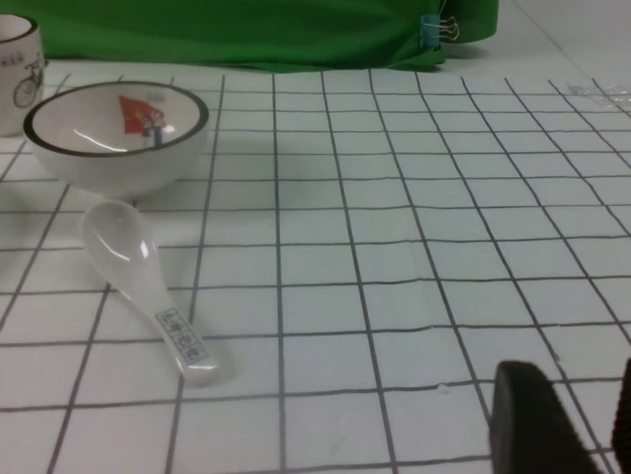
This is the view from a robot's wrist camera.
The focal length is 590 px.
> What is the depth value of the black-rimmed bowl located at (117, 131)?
The depth of the black-rimmed bowl located at (117, 131) is 0.435 meters.
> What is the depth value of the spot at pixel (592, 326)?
From the viewpoint of this photo, the spot at pixel (592, 326) is 0.339 meters away.
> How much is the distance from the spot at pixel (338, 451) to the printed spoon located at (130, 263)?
The estimated distance from the printed spoon located at (130, 263) to the spot at pixel (338, 451) is 0.156 meters.
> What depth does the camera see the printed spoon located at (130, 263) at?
The distance from the camera to the printed spoon located at (130, 263) comes out to 0.337 meters.
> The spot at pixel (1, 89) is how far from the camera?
Judging by eye, the spot at pixel (1, 89) is 0.444 meters from the camera.
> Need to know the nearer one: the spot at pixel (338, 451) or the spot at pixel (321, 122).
Comparing the spot at pixel (338, 451) with the spot at pixel (321, 122), the nearer to the camera is the spot at pixel (338, 451).
